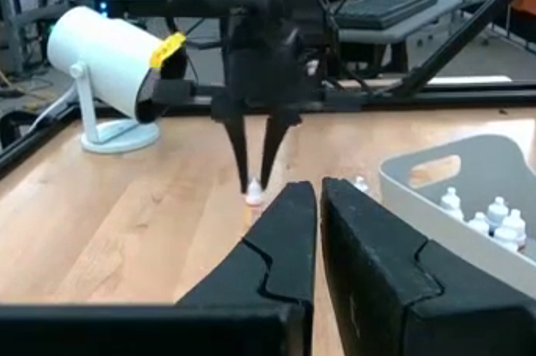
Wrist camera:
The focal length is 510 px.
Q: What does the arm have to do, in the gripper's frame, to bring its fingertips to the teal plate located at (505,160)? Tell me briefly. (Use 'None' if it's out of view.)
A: None
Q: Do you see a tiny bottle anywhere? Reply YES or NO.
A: YES
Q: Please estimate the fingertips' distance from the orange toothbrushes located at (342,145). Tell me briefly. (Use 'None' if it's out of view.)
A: None
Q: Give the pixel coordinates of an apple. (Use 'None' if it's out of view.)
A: None
